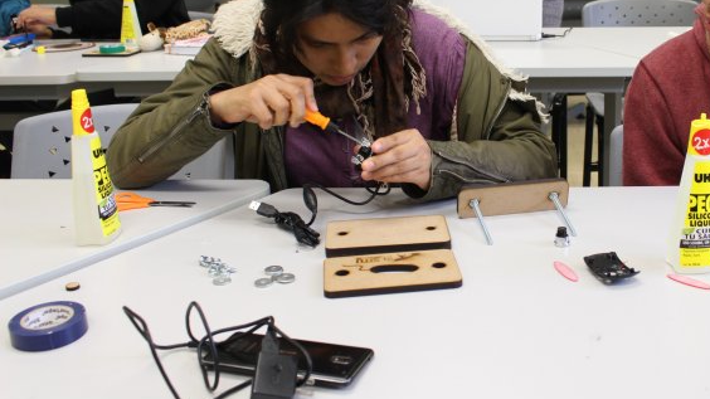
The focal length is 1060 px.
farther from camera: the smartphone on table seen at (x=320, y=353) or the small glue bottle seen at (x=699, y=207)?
the small glue bottle

